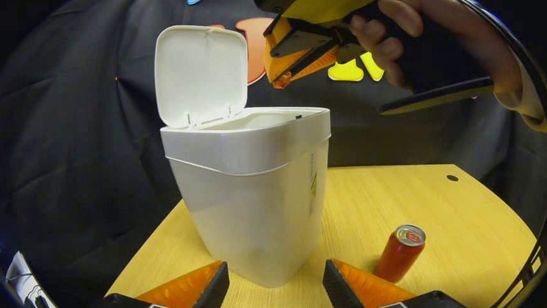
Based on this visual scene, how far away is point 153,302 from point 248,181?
144 mm

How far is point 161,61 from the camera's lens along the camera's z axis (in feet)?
0.764

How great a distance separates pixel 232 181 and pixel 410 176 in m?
0.664

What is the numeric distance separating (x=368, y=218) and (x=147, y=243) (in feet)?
1.768

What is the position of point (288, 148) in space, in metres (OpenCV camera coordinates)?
(0.015, -0.006, 0.196)

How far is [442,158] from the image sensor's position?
2.054 feet

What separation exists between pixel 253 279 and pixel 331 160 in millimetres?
529

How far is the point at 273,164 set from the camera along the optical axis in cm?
18.8

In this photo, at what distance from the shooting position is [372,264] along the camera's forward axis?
289 mm

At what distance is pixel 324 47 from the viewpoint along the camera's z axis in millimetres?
160

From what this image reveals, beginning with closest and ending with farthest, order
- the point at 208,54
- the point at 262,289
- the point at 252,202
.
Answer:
the point at 252,202
the point at 262,289
the point at 208,54

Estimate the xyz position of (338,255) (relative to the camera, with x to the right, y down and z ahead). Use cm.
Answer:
(12.5, 21.7, 32.8)

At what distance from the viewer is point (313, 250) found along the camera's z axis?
348mm

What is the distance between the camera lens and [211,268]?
11.7 cm

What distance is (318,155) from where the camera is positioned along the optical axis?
10.67 inches

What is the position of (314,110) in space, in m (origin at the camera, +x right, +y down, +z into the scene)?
(0.066, -0.081, 0.318)

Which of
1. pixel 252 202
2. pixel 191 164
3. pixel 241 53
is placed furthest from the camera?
pixel 241 53

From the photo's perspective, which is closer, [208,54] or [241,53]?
[208,54]

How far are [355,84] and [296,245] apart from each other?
1.756ft

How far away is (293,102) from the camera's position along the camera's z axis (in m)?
0.598

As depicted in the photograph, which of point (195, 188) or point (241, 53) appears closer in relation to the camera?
point (195, 188)

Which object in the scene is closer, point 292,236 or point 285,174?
point 285,174

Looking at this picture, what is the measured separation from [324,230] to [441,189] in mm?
449
